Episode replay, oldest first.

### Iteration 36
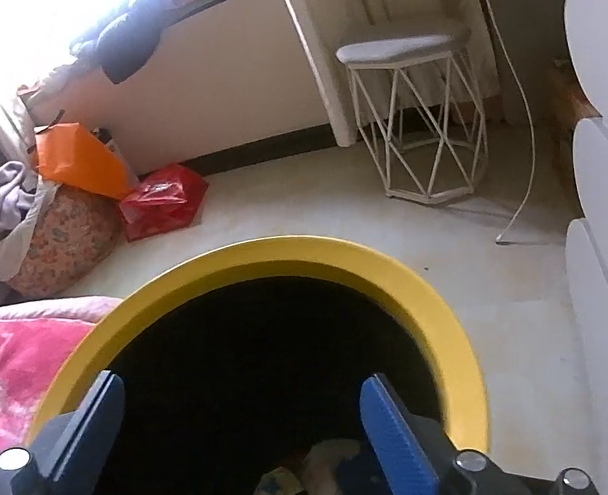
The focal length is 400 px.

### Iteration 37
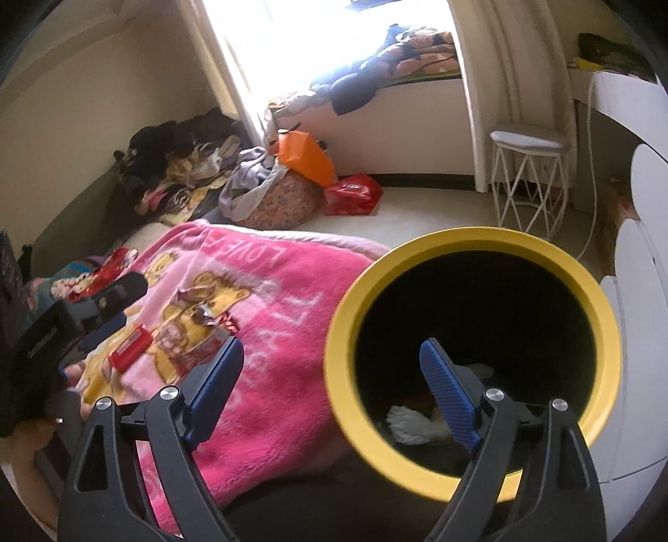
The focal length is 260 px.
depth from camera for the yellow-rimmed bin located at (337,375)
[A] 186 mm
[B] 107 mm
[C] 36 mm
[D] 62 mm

[A]

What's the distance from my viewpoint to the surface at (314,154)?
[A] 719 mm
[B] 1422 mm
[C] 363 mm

[B]

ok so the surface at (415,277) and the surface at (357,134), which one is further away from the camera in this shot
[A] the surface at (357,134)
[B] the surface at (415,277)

[A]

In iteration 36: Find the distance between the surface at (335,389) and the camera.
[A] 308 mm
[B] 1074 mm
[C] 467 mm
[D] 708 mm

[A]

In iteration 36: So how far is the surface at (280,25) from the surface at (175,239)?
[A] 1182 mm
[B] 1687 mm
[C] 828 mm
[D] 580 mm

[C]

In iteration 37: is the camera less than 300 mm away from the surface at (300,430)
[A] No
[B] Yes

[B]

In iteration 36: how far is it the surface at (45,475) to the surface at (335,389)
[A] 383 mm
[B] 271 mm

[B]

